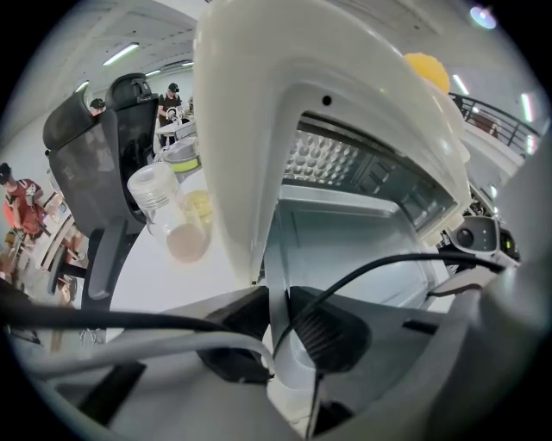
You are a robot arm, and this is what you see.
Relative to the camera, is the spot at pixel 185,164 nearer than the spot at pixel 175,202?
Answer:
No
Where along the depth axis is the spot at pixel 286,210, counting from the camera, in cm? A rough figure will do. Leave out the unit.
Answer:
17
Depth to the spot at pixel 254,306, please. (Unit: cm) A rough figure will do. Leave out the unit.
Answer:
8
